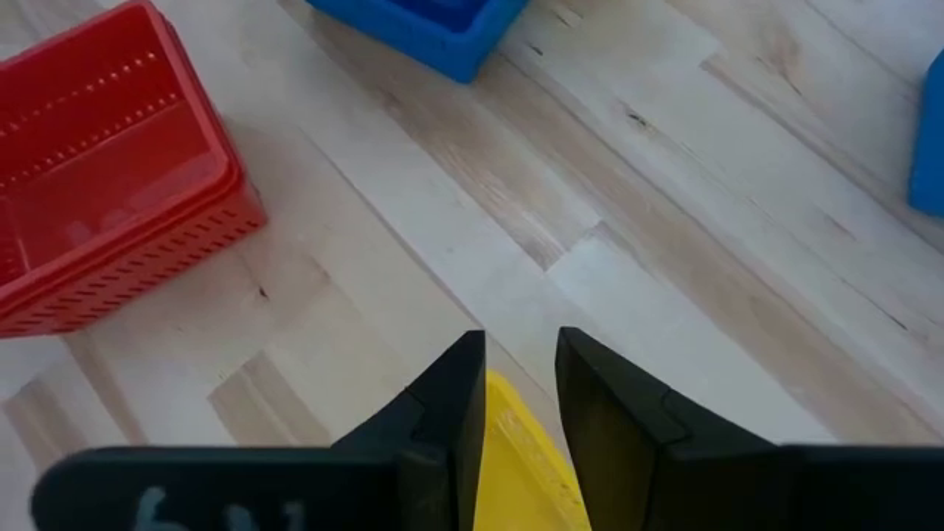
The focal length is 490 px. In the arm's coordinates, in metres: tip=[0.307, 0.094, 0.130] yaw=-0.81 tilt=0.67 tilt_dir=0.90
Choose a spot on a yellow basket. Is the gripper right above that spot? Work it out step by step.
Yellow basket: pixel (528, 491)
Spot straight below the gripper: (526, 387)
Error right in the image ≈ 0.000 m
Error up in the image ≈ -0.048 m
Image right, in the arm's axes = (cos(yaw), sin(yaw)) = (cos(-0.81), sin(-0.81)) = (0.689, -0.724)
Image up, in the arm's axes = (-sin(yaw), cos(yaw)) = (0.724, 0.689)
Move = error right × image right + error up × image up = 0.000 × (0.689, -0.724) + (-0.048) × (0.724, 0.689) = (-0.035, -0.033) m
New position = tip + move = (0.307, 0.094) + (-0.035, -0.033) = (0.272, 0.061) m
Length of the move = √((-0.035)² + (-0.033)²) = 0.048 m
Lined up (within 0.02 m)? 0.048 ≥ 0.02, so no
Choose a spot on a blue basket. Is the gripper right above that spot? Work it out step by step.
Blue basket: pixel (447, 31)
Spot straight below the gripper: (526, 387)
Error right in the image ≈ -0.036 m
Error up in the image ≈ 0.182 m
Image right, in the arm's axes = (cos(yaw), sin(yaw)) = (cos(-0.81), sin(-0.81)) = (0.689, -0.724)
Image up, in the arm's axes = (-sin(yaw), cos(yaw)) = (0.724, 0.689)
Move = error right × image right + error up × image up = -0.036 × (0.689, -0.724) + 0.182 × (0.724, 0.689) = (0.107, 0.151) m
New position = tip + move = (0.307, 0.094) + (0.107, 0.151) = (0.414, 0.245) m
Length of the move = √(0.107² + 0.151²) = 0.185 m
Lined up (within 0.02 m)? 0.185 ≥ 0.02, so no
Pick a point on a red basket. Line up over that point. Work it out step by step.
Red basket: pixel (129, 199)
Spot straight below the gripper: (526, 387)
Error right in the image ≈ -0.229 m
Error up in the image ≈ 0.106 m
Image right, in the arm's axes = (cos(yaw), sin(yaw)) = (cos(-0.81), sin(-0.81)) = (0.689, -0.724)
Image up, in the arm's axes = (-sin(yaw), cos(yaw)) = (0.724, 0.689)
Move = error right × image right + error up × image up = -0.229 × (0.689, -0.724) + 0.106 × (0.724, 0.689) = (-0.081, 0.239) m
New position = tip + move = (0.307, 0.094) + (-0.081, 0.239) = (0.226, 0.333) m
Length of the move = √((-0.081)² + 0.239²) = 0.252 m
Lined up already (within 0.02 m)? 0.252 ≥ 0.02, so no
